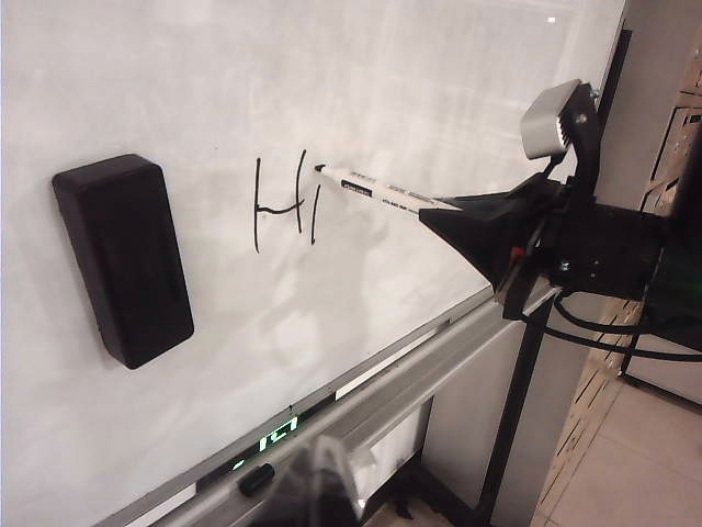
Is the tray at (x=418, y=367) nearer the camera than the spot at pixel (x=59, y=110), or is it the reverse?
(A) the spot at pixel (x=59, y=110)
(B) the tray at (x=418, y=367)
A

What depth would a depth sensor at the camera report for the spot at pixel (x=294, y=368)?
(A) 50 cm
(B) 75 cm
A

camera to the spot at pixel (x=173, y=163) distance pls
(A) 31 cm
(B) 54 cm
A

